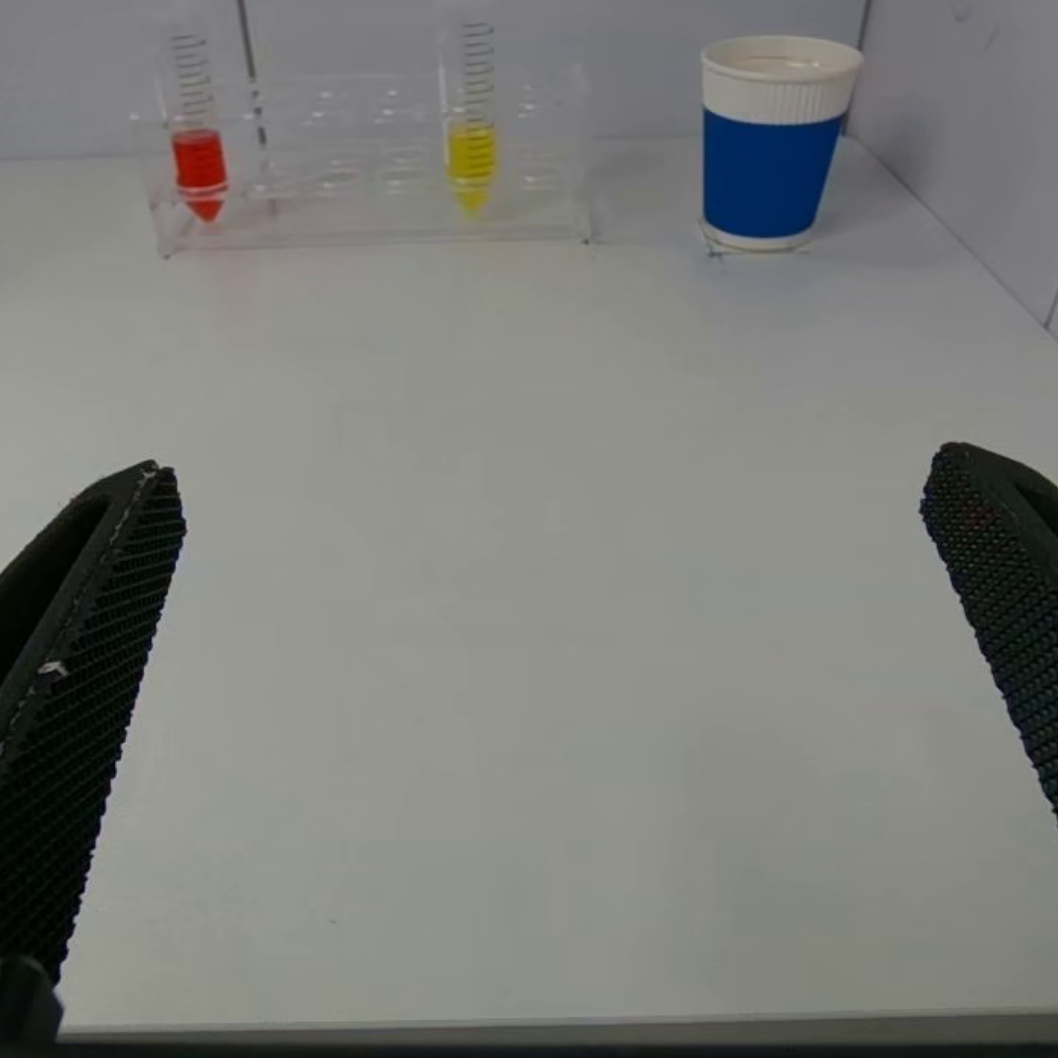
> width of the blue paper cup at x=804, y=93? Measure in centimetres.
6.3 cm
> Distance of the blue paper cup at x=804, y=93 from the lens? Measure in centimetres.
45.9 cm
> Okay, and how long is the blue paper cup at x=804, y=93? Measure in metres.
0.110 m
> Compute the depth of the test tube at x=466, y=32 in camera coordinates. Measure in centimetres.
56.2 cm
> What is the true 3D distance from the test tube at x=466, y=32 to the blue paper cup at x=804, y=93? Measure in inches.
8.1 in
